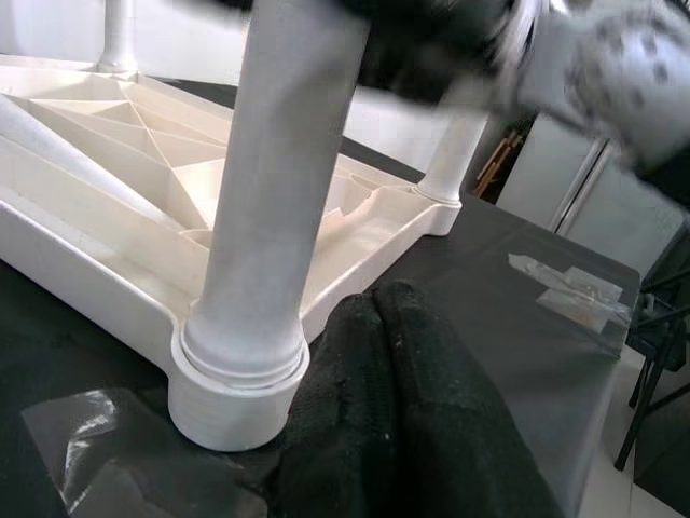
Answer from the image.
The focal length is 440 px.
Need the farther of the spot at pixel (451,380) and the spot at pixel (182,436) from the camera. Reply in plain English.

When the spot at pixel (451,380) and the spot at pixel (182,436) are compared by camera distance, the farther is the spot at pixel (182,436).

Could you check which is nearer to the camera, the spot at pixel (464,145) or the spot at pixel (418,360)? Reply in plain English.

For the spot at pixel (464,145) versus the spot at pixel (418,360), closer to the camera is the spot at pixel (418,360).

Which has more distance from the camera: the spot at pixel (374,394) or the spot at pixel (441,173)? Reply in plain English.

Checking the spot at pixel (441,173) against the spot at pixel (374,394), the farther from the camera turns out to be the spot at pixel (441,173).

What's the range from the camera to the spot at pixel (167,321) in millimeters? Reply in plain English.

The distance between the lens and the spot at pixel (167,321) is 173 millimetres.

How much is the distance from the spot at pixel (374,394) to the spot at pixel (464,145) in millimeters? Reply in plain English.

The distance from the spot at pixel (374,394) to the spot at pixel (464,145) is 392 millimetres.

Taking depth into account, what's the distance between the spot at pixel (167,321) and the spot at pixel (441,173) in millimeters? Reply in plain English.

The actual distance between the spot at pixel (167,321) and the spot at pixel (441,173) is close to 327 millimetres.

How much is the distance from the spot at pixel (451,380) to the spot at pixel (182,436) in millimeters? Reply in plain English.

The direct distance between the spot at pixel (451,380) and the spot at pixel (182,436) works out to 140 millimetres.

